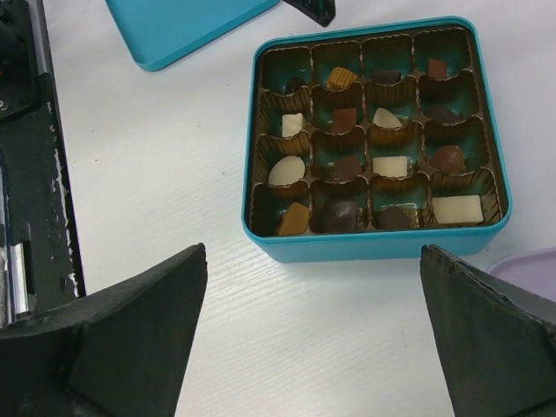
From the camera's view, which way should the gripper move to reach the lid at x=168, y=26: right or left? left
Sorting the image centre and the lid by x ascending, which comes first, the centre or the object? the object
